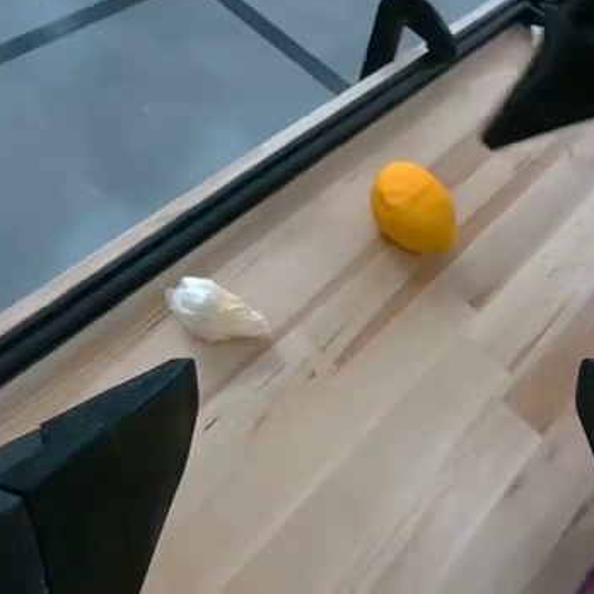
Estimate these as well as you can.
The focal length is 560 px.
<question>Sideways adjustment for the garlic? Answer in a sentence.</question>
<answer>The sideways correction needed to align the end effector with the garlic is 9.2 cm to the left.</answer>
<question>Give the up/down error between the gripper's forward axis and the black frame rail, measured in the wrist camera view. Answer in a sentence.</question>
<answer>Seen from the wrist camera, the black frame rail sits off the gripper axis vertically, at 1.8 cm up.</answer>
<question>which way to nudge the arm for the black frame rail, left or right
Answer in a sentence.</question>
<answer>Compared with the jaws, the black frame rail is off to the left.</answer>
<question>How far ahead, along the approach direction, is the garlic from the gripper fingers? Answer in a sentence.</question>
<answer>The remaining forward travel before the fingers are even with the garlic is 23.6 cm.</answer>
<question>remaining TCP advance to the black frame rail? Answer in a sentence.</question>
<answer>The fingertips would draw even with the black frame rail after a forward move of 37.9 cm.</answer>
